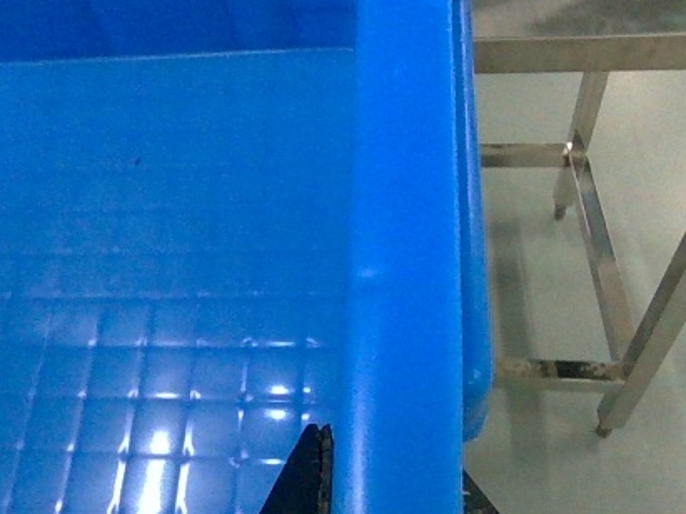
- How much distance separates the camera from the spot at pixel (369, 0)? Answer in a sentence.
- The spot at pixel (369, 0) sits about 4.4in away.
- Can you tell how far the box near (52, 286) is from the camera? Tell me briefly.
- Roughly 10.7in from the viewpoint.
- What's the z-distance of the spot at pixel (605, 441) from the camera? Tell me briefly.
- Approximately 47.0in.
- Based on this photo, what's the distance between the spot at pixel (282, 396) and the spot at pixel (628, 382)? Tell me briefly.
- Straight line: 39.9in.
